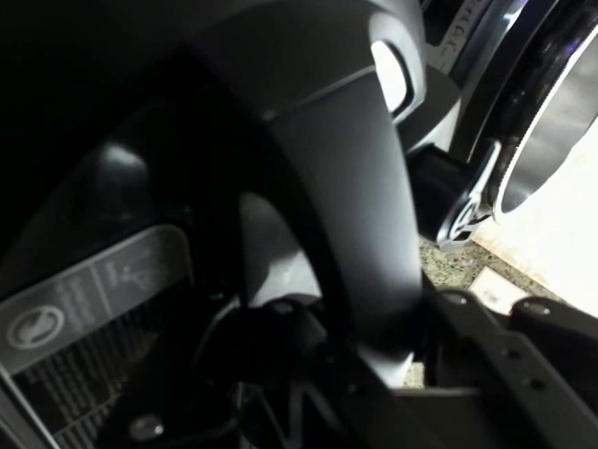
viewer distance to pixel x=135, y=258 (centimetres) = 13.5
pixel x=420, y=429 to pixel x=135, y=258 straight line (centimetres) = 8.8
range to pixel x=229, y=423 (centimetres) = 9.5
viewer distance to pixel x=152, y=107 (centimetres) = 11.8
